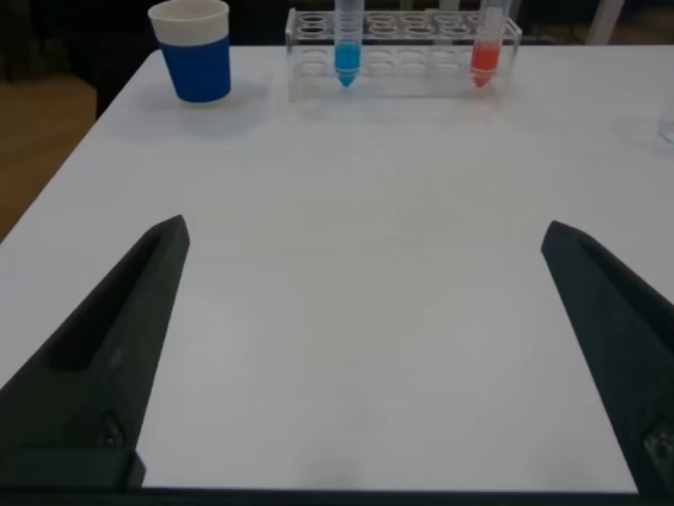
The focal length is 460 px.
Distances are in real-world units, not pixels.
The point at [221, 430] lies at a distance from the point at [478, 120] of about 15.2 in.
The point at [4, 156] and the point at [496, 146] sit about 79.6 in from each other.
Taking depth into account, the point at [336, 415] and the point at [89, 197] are 10.8 in apart.
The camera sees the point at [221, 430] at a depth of 9.0 in.
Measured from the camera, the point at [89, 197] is 14.5 in away.
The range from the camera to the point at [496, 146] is 16.9 in.
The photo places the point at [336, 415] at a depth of 9.3 in.
